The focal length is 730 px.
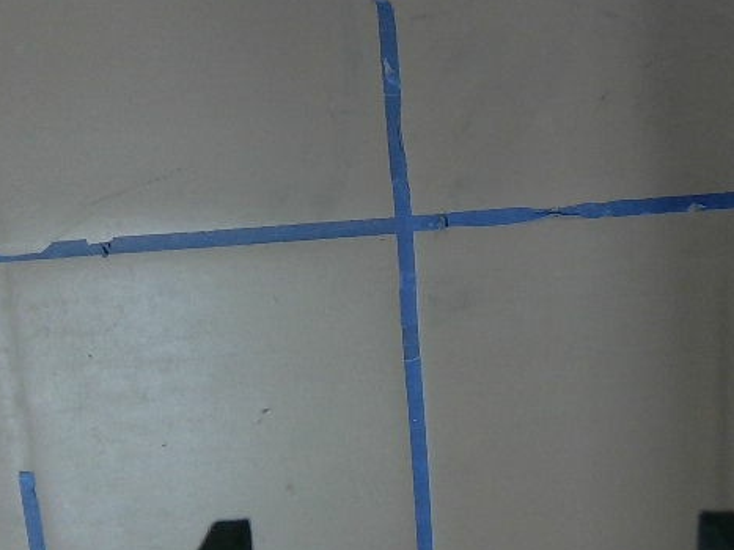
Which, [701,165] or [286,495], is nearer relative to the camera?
[701,165]

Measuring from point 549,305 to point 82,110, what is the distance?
0.302 meters

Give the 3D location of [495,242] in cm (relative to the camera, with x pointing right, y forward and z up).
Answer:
(7.9, 43.8, 2.0)

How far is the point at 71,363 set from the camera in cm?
46.4

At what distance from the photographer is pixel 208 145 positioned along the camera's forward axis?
43.9 cm

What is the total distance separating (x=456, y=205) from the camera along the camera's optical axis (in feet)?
1.431

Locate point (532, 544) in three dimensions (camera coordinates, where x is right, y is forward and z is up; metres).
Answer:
(0.107, 0.467, -0.175)

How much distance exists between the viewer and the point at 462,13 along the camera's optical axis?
1.374 ft

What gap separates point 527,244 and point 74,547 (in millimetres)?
347

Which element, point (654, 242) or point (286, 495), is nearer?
point (654, 242)

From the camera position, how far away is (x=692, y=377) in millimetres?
445

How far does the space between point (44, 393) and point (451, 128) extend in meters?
0.300

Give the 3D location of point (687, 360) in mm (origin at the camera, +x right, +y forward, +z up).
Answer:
(201, 443, -54)

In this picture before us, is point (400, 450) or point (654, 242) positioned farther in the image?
point (400, 450)

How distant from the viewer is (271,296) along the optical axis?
451 mm

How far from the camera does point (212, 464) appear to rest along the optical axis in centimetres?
46.9

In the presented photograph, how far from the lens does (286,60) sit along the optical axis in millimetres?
428

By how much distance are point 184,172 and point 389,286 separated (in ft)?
0.459

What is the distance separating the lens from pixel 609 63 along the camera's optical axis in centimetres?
41.9

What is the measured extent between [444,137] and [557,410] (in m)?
0.185

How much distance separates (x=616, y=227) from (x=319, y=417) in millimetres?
219
